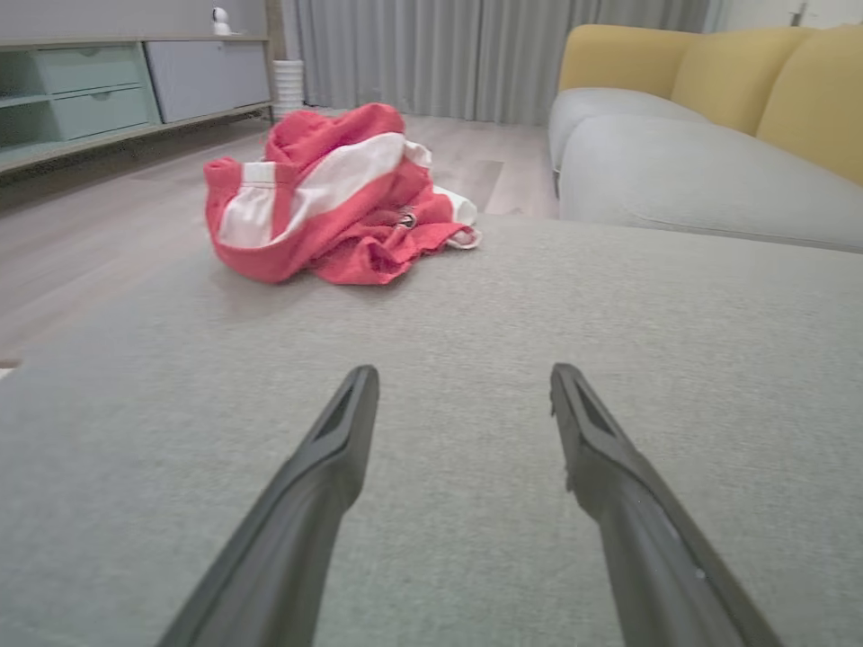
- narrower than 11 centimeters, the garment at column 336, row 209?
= No
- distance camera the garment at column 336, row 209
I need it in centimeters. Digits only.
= 33.0
